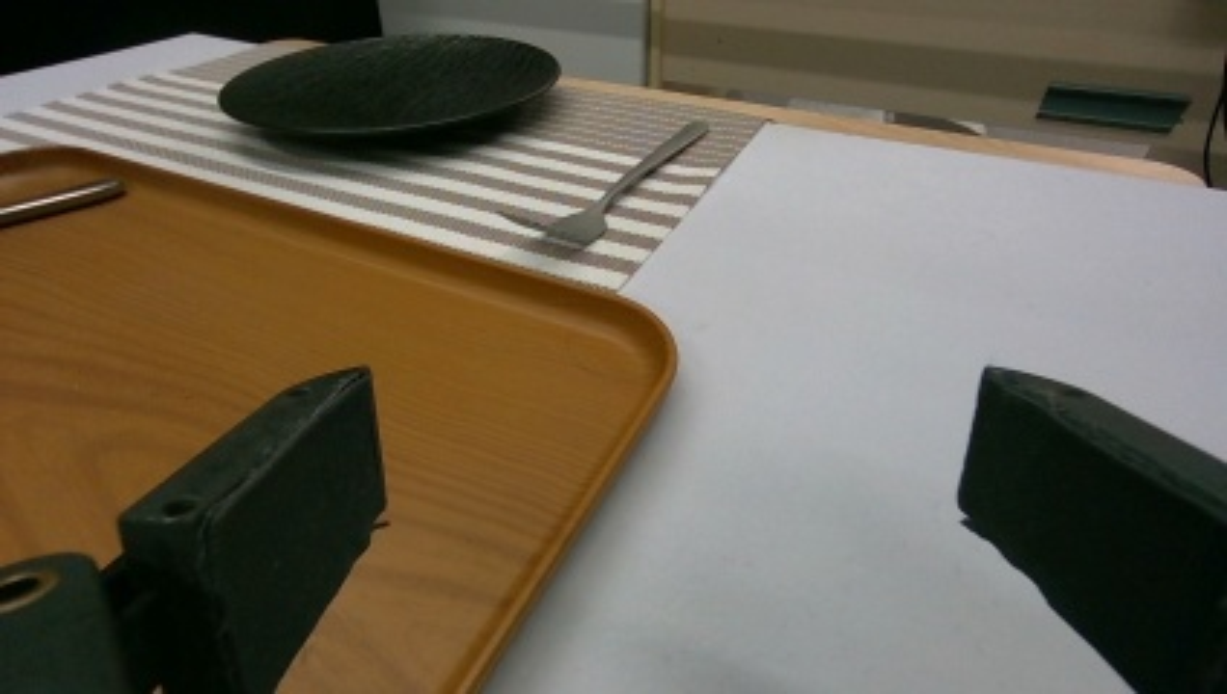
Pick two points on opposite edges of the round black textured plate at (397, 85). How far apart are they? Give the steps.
Real size ≈ 20.2 cm
Opposite edges: (221, 104), (558, 67)
Size in the image = √((558 − 221)² + (104 − 67)²) = 339 px
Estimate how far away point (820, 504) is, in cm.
16.7
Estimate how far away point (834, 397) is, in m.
0.199
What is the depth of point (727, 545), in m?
0.157
